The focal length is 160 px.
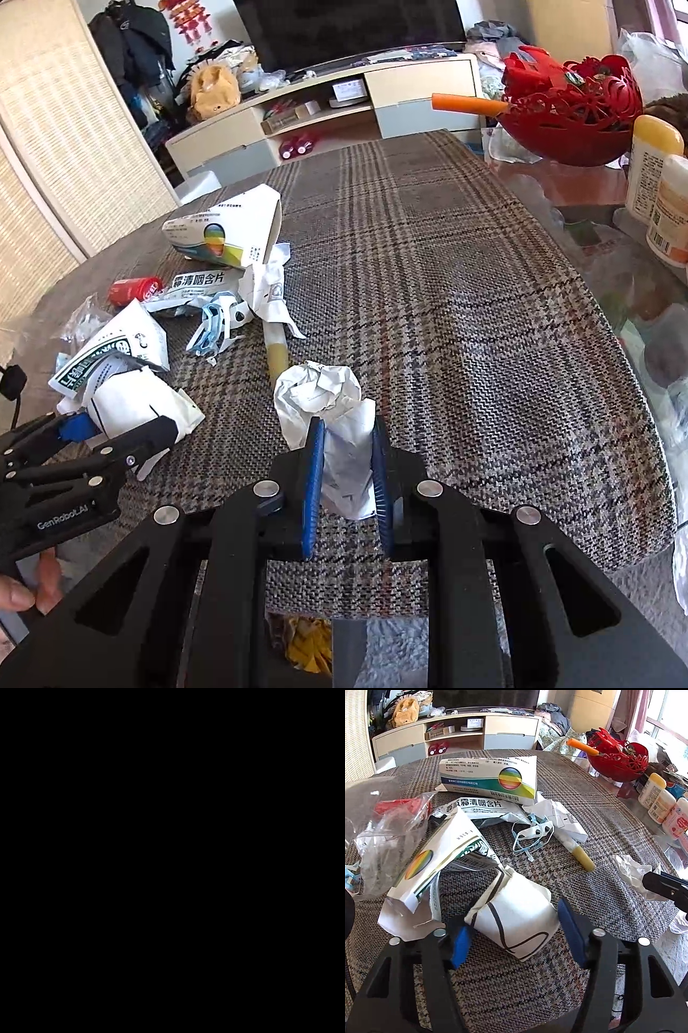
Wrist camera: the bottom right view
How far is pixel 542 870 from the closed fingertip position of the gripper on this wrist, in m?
0.046

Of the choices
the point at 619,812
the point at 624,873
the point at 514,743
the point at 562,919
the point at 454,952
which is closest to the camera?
the point at 454,952

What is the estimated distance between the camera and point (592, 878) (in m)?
0.163

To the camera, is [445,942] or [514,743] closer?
[445,942]

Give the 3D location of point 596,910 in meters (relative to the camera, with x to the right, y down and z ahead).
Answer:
(0.078, 0.048, 0.142)

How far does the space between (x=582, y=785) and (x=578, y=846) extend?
20.0 cm

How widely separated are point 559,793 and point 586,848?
125 mm

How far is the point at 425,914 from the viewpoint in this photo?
87 mm

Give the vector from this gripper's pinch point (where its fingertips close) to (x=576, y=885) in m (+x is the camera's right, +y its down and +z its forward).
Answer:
(0.058, -0.010, 0.026)

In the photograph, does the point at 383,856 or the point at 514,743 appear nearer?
the point at 383,856

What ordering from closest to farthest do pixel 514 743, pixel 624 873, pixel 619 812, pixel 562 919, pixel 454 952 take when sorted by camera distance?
pixel 454 952 → pixel 562 919 → pixel 624 873 → pixel 619 812 → pixel 514 743

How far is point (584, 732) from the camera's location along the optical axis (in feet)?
3.813

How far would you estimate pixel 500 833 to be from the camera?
184 mm

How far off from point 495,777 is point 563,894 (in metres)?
0.152

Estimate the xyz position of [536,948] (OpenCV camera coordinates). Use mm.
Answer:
(14, 62, 103)

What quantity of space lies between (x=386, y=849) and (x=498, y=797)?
15.4 centimetres

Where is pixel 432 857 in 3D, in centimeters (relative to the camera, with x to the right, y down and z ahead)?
(-4.6, -0.2, 8.0)

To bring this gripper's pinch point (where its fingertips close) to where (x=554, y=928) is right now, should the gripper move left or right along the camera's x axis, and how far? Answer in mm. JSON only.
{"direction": "right", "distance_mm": 23}

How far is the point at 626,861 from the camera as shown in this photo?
5.45 inches

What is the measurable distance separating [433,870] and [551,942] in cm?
10.5

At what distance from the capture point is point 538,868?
16.3 cm

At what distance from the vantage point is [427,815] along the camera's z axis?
0.180 m

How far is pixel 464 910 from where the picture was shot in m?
0.129

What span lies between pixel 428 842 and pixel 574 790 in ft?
0.899

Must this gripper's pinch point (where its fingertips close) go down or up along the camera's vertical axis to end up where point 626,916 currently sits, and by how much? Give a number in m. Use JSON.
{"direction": "down", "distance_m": 0.025}

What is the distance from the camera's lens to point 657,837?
29.4 centimetres

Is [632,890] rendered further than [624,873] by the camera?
Yes
